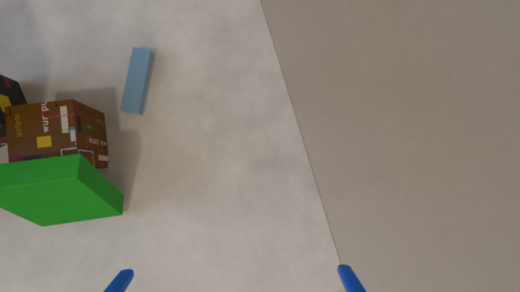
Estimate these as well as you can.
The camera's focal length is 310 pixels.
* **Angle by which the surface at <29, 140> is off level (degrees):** 0 degrees
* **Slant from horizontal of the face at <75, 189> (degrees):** 64 degrees
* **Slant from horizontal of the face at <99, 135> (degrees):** 90 degrees
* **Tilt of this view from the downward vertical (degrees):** 6 degrees
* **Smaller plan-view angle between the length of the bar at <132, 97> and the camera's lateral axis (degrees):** 81 degrees
